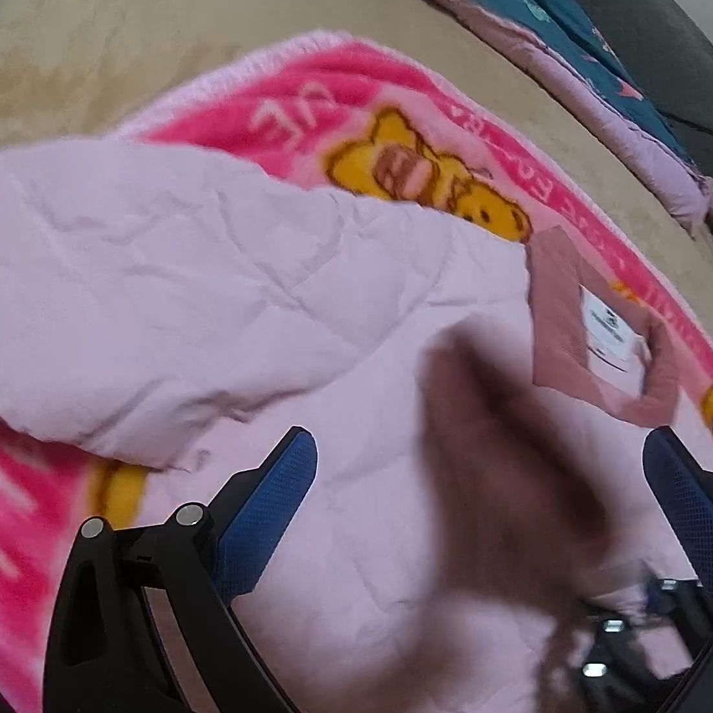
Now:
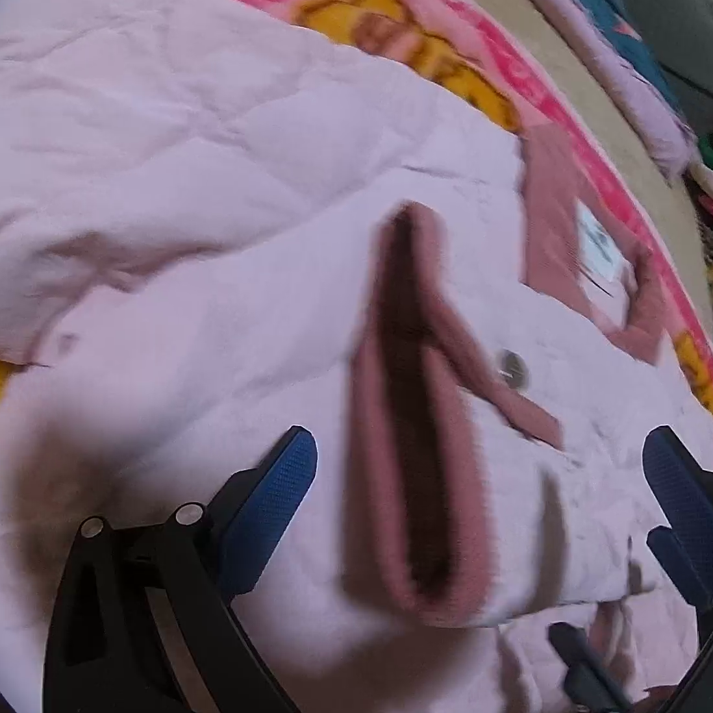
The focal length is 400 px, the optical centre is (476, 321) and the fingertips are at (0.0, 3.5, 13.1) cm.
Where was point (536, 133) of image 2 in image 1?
[538, 240]
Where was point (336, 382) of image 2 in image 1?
[397, 470]
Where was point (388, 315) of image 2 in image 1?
[429, 424]
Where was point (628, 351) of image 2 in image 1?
[639, 423]
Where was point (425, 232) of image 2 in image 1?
[450, 358]
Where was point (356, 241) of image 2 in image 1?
[399, 371]
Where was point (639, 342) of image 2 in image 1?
[653, 410]
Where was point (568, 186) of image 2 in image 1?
[569, 285]
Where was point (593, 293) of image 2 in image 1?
[608, 374]
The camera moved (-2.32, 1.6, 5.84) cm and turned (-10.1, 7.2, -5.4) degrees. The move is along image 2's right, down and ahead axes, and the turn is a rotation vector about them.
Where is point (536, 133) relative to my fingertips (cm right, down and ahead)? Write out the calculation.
Match in image 1: (538, 240)
Lens distortion: too large to triangulate
Depth by eye ≈ 28.4 cm
Right of the camera ≈ 4.7 cm
Down from the camera ≈ -14.6 cm
Offset = (right, down, depth) - fingertips = (4.7, -14.6, 28.4) - (0.0, 3.5, 13.1) = (4.7, -18.1, 15.3) cm
Between the fingers? no
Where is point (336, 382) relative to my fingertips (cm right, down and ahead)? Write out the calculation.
Match in image 1: (397, 470)
Lens distortion: small
Without the rotation = (397, 470) rotated by (10.1, -7.2, 5.4) degrees = (338, 387)
Disparity in y = 387 - 382 = 5 px, too small to triangulate
Depth by eye ≈ 12.6 cm
Right of the camera ≈ -4.6 cm
Down from the camera ≈ 2.0 cm
Offset = (right, down, depth) - fingertips = (-4.6, 2.0, 12.6) - (0.0, 3.5, 13.1) = (-4.6, -1.5, -0.5) cm
Between the fingers? maybe
